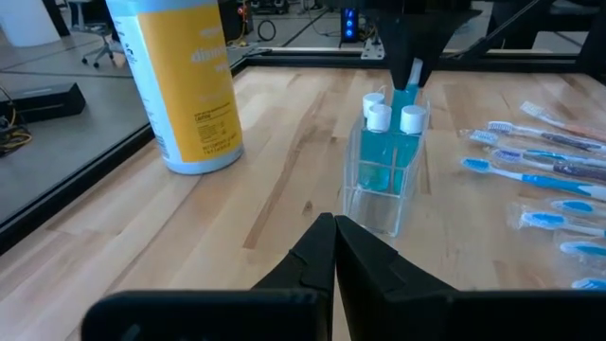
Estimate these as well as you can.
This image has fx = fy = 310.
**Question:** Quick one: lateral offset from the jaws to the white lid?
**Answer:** 6.3 cm right

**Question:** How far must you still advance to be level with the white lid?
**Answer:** 21.1 cm

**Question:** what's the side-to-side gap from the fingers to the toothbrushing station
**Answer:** 7.8 cm right

